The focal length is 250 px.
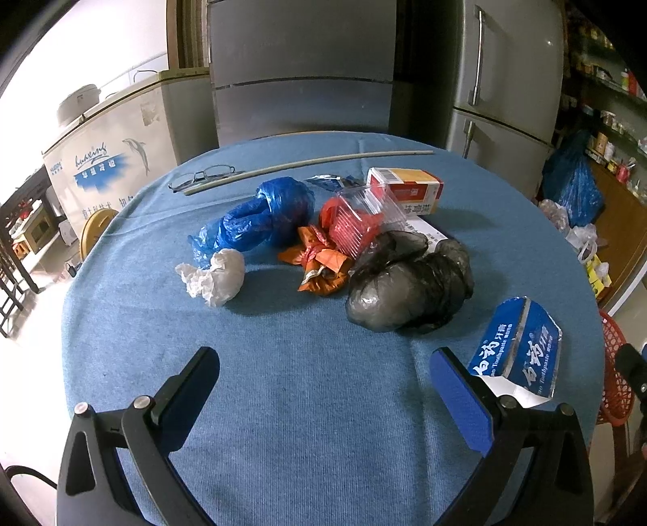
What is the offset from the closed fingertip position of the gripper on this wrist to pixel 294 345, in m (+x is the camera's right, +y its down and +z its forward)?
(-0.021, 0.018, 0.057)

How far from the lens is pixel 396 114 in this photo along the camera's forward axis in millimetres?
1162

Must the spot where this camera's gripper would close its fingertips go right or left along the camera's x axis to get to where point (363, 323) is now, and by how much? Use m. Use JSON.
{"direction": "right", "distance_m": 0.028}

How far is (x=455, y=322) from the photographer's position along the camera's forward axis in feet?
0.650

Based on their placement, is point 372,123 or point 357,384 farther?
point 372,123

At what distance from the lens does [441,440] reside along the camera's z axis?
5.16 inches

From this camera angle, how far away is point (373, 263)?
0.592ft

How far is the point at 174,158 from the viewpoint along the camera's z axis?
2.596 feet

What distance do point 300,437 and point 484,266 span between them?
10.19 inches

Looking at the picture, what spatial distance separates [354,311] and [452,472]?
13.9 cm

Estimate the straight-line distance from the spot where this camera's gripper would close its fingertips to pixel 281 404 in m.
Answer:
0.065

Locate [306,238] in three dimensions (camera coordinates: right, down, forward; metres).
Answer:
(-0.016, -0.037, 0.233)

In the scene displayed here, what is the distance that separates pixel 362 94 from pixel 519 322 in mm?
734

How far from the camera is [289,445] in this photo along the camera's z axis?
0.442 ft

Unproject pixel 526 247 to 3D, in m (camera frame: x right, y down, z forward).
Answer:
(0.303, -0.045, 0.277)

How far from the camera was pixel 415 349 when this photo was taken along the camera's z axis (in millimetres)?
182

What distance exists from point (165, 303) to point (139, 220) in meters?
0.215

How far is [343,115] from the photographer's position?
0.651 m

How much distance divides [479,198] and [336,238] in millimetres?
325

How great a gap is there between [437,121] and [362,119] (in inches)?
15.62

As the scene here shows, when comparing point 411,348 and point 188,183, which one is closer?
point 411,348

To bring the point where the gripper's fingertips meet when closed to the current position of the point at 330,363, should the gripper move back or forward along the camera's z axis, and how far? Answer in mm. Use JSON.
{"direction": "forward", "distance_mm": 46}

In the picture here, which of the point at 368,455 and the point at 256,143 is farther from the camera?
the point at 256,143

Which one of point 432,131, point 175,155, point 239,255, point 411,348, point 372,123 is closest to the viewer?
point 411,348

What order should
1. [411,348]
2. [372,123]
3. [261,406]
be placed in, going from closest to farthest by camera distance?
[261,406], [411,348], [372,123]

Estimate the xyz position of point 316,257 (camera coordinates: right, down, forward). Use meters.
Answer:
(-0.006, -0.018, 0.225)

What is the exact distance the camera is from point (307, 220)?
25.6 centimetres
